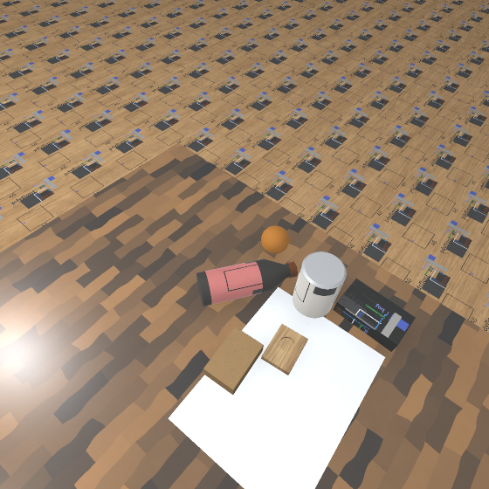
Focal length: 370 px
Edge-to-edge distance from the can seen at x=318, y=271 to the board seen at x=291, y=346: 4.0 cm
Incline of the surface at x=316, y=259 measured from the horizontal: 0°
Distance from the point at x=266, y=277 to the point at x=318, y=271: 9.8 cm
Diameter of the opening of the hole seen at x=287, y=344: 2.6 cm
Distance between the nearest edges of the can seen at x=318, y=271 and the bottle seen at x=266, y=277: 1.0 cm
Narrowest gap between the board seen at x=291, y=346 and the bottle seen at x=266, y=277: 6.3 cm
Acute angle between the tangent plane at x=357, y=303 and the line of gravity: 90°
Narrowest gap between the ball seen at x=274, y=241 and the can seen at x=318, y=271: 7.3 cm
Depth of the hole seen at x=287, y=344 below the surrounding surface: 0.4 cm
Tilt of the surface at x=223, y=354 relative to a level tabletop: 0°
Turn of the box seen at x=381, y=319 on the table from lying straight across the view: 41°
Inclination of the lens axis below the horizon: 52°
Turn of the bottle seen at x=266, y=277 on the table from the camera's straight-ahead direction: 71°
